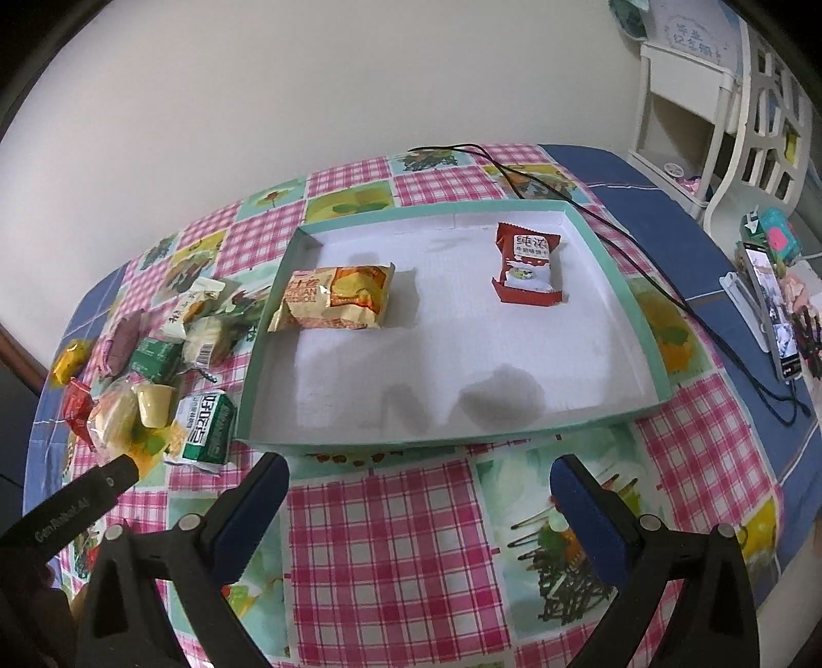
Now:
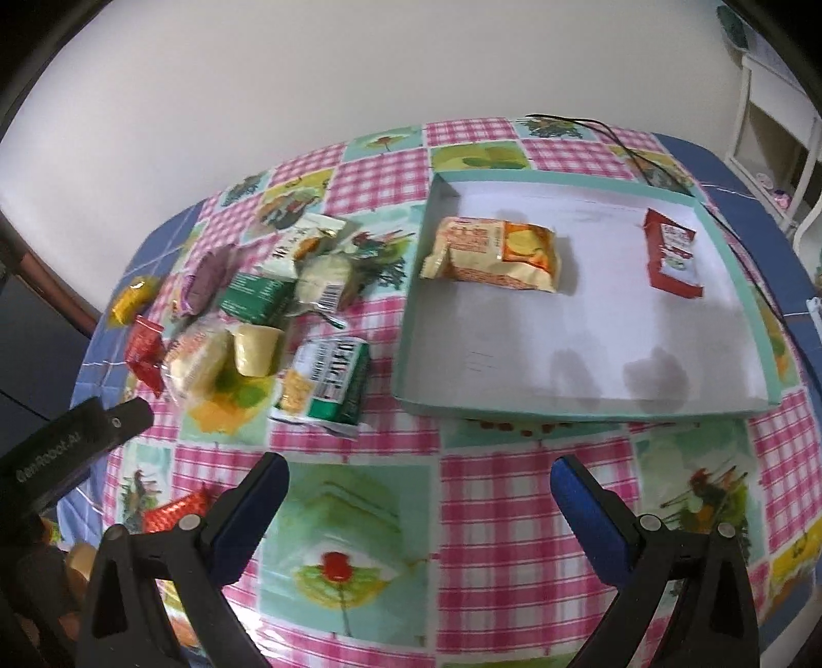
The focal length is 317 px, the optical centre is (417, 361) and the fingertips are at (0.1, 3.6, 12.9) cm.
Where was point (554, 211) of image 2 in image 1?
[407, 246]
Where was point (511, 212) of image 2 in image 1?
[363, 255]
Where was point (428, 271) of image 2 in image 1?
[272, 325]
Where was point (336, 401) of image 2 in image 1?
[201, 444]
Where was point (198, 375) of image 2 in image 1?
[114, 429]
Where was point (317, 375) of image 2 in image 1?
[190, 423]
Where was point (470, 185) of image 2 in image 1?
[331, 233]
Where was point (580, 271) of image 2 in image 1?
[421, 301]
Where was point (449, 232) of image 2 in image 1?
[288, 287]
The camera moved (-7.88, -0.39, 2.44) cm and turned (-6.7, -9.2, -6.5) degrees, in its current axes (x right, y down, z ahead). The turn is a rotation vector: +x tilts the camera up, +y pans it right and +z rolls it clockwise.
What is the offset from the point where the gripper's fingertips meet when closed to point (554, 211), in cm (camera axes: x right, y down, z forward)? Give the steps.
Same point in image 1: (407, 246)
Lens distortion: too large to triangulate
Depth ≈ 25.6 cm
Right of the camera ≈ 13.0 cm
Down from the camera ≈ -14.3 cm
From the fingertips = (right, down, depth) − fingertips = (13.0, -14.3, 25.6) − (0.1, 3.6, 12.9) = (12.9, -17.9, 12.7) cm
Between the fingers? no
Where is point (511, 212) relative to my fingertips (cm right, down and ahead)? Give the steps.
Same point in image 1: (363, 255)
Lens distortion: too large to triangulate
Depth ≈ 26.4 cm
Right of the camera ≈ 8.8 cm
Down from the camera ≈ -13.9 cm
From the fingertips = (right, down, depth) − fingertips = (8.8, -13.9, 26.4) − (0.1, 3.6, 12.9) = (8.7, -17.5, 13.5) cm
Between the fingers? no
